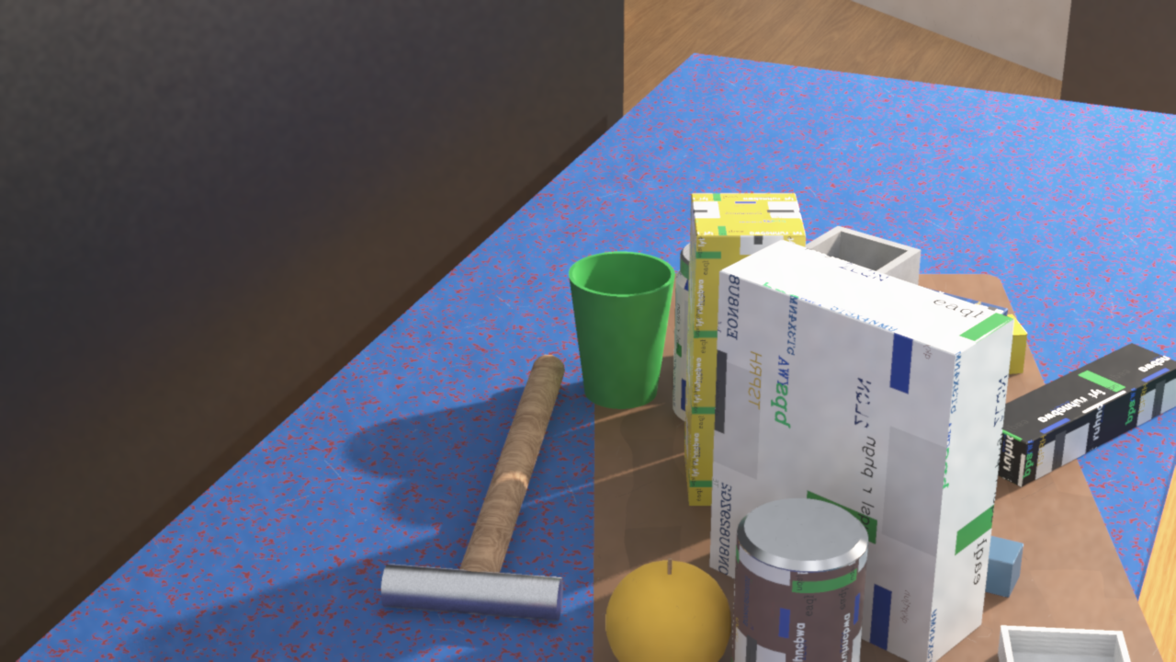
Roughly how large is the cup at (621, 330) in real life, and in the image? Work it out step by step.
True size ~ 11.8 cm
Edge pixels: (621, 252), (621, 408)
Size in pixels = 408 - 252 = 156 px
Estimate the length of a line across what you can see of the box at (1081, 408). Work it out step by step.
True size ~ 5.7 cm
Edge pixels: (1065, 375), (1100, 445)
Size in pixels = sqrt((1100 - 1065)**2 + (445 - 375)**2) = 78 px
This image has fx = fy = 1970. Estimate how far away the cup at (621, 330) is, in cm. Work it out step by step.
Distance = focal length * true size / size in pixels = 1970 * 11.8 / 156 = 149.0 cm
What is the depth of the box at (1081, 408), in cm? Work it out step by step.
Distance = focal length * true size / size in pixels = 1970 * 5.7 / 78 = 144.0 cm
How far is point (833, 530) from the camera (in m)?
1.108
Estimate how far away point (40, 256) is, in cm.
128.5
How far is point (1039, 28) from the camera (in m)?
4.497
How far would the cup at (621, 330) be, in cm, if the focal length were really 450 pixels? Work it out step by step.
Distance = focal length * true size / size in pixels = 450 * 11.8 / 156 = 34.0 cm
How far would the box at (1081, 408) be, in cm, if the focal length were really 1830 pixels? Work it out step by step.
Distance = focal length * true size / size in pixels = 1830 * 5.7 / 78 = 133.7 cm
